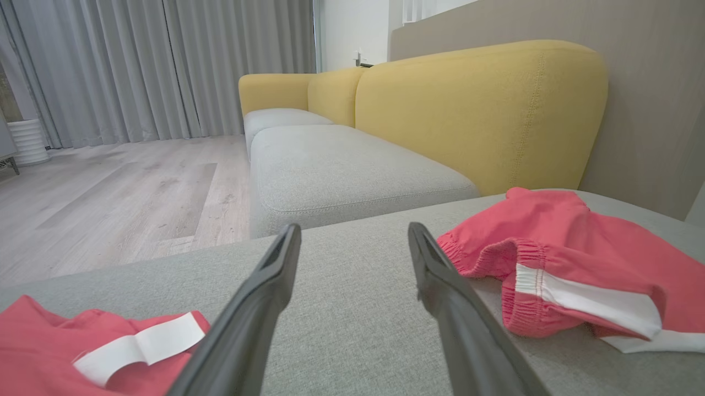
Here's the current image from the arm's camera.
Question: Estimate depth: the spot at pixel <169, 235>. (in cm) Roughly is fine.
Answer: In this image, the depth of the spot at pixel <169, 235> is roughly 108 centimeters.

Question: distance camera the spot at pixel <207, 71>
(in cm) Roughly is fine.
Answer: The spot at pixel <207, 71> appears at a camera distance of 292 centimeters.

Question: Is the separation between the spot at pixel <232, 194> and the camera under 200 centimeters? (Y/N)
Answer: Y

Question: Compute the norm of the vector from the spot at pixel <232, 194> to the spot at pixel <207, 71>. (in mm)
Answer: The real-world distance between the spot at pixel <232, 194> and the spot at pixel <207, 71> is approximately 2252 millimeters.

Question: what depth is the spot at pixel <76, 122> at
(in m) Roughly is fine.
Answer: In this image, the depth of the spot at pixel <76, 122> is roughly 2.63 meters.

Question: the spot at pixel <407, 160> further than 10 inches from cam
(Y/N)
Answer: Y

